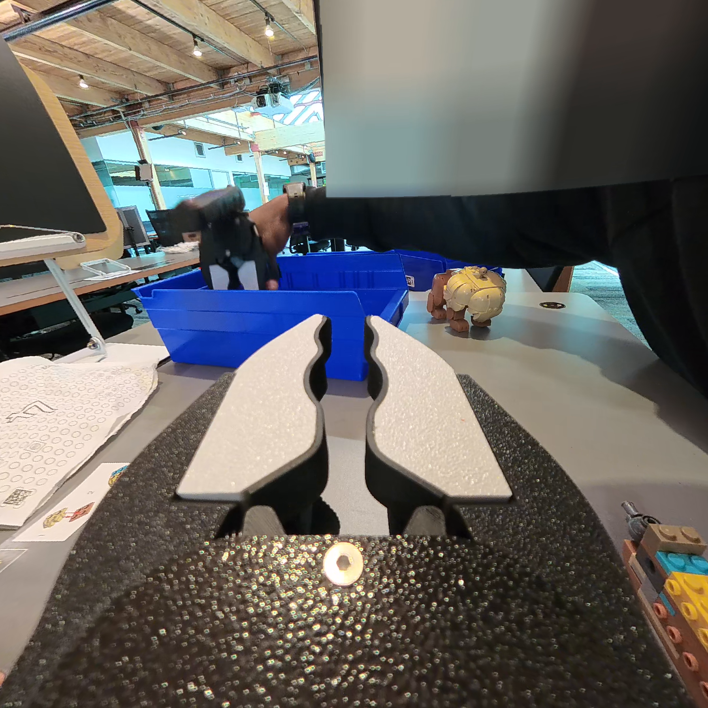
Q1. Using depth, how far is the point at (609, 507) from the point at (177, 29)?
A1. 6349 millimeters

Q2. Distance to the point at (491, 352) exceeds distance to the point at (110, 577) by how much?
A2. 329 millimeters

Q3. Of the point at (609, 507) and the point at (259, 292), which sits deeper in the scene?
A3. the point at (259, 292)

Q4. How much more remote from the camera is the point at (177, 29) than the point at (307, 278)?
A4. 3547 millimeters

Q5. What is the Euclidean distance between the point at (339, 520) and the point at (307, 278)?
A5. 395 millimeters

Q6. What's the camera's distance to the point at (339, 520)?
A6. 195 millimeters

